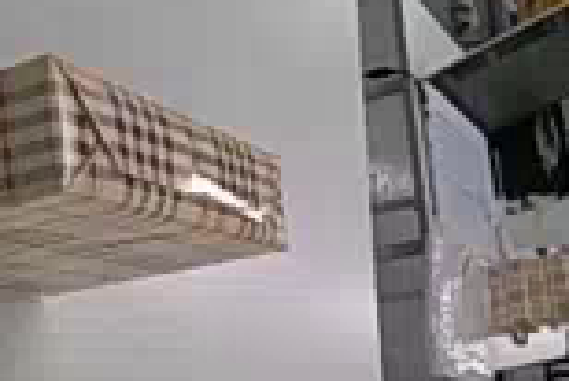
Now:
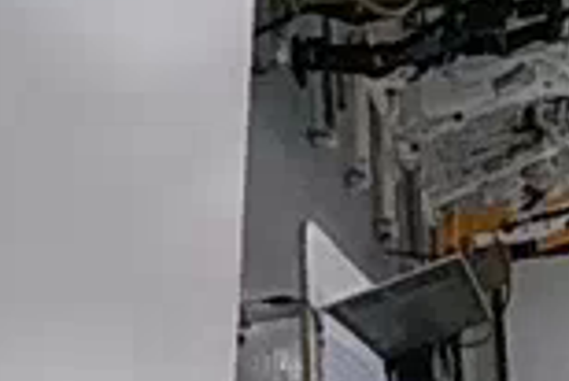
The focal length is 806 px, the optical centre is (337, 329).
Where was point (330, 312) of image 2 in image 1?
[432, 82]
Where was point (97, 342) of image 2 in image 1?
[241, 69]
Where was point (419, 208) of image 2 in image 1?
out of view
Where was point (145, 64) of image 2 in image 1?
out of view
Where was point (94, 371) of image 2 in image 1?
[242, 99]
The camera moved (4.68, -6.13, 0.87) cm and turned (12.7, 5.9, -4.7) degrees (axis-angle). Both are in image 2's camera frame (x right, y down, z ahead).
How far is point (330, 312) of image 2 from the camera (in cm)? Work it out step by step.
In image 1: (432, 82)
Lens distortion: small
Corrected for the turn = (432, 82) rotated by (-12.7, -5.9, 4.7) degrees = (358, 274)
Parallax in y = 274 - 312 = -38 px
Pixels from centre = 274 - 329 = -55 px
Depth = (focal length * move down - pixels from centre * move ahead) / parallax = (806 * (-6.13) - (-55) * 0.87) / (-38) = (-4940.78 - (-47.85)) / (-38) = -4892.93 / (-38) = 128.8 cm
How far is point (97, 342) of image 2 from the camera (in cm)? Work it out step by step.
In image 1: (241, 69)
Lens distortion: small
Corrected for the turn = (241, 69) rotated by (-12.7, -5.9, 4.7) degrees = (176, 243)
Parallax in y = 243 - 342 = -99 px
Pixels from centre = 243 - 329 = -86 px
Depth = (focal length * move down - pixels from centre * move ahead) / parallax = (806 * (-6.13) - (-86) * 0.87) / (-99) = (-4940.78 - (-74.82)) / (-99) = -4865.96 / (-99) = 49.2 cm
